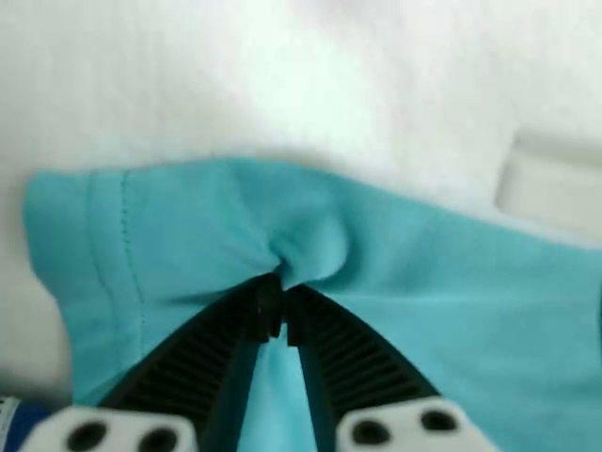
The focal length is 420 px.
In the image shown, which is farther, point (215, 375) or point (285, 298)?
point (285, 298)

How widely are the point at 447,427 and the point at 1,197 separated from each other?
0.132 metres

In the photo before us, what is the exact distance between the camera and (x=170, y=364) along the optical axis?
92 mm

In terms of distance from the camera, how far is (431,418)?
77mm

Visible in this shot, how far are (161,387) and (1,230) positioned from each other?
0.264 ft

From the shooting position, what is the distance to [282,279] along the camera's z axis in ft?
0.433

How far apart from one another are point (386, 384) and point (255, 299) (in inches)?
1.77

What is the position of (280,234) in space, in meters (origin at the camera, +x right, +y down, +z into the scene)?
(-0.006, 0.003, 0.128)

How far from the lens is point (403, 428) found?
73 millimetres

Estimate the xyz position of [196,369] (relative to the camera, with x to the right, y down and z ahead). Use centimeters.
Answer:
(-2.3, 3.1, 9.2)

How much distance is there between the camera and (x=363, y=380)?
3.43 inches

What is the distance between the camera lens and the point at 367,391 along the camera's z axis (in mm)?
85

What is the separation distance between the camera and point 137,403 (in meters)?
0.082

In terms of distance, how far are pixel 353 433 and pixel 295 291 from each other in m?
0.055

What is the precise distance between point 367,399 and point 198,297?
0.218ft

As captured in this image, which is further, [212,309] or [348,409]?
[212,309]

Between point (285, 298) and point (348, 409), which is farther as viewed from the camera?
point (285, 298)

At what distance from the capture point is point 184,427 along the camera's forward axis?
0.238 ft

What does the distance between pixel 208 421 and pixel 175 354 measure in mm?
21

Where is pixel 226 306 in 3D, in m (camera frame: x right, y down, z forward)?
(-0.020, 0.021, 0.113)

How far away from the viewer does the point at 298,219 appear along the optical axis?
0.127 m
